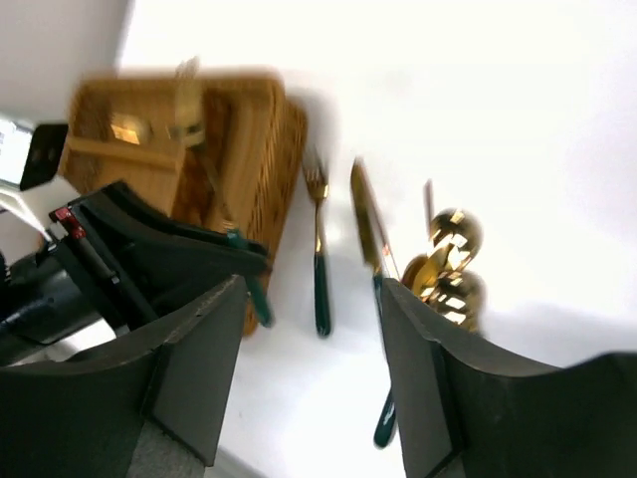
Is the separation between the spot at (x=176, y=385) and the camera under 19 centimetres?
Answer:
Yes.
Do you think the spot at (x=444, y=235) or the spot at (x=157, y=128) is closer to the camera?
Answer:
spot at (x=444, y=235)
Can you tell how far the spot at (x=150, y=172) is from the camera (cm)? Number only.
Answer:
54.4
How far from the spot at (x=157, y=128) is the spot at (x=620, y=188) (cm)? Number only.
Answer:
53.7
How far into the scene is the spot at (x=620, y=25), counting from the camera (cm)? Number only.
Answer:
29.6
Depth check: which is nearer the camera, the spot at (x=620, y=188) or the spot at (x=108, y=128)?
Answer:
spot at (x=620, y=188)
